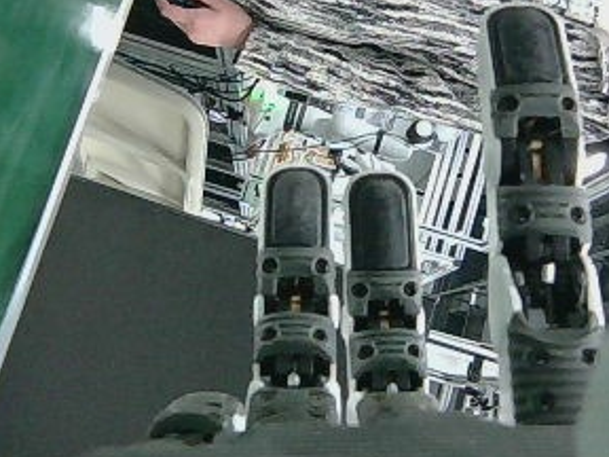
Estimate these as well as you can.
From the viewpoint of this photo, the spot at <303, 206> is 9.1 in away.
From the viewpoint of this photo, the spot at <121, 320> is 21.4 in away.
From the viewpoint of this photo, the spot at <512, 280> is 7.2 in away.
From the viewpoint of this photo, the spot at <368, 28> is 52.3 in away.
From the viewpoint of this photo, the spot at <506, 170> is 7.5 in away.
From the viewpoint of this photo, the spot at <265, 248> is 9.1 in away.
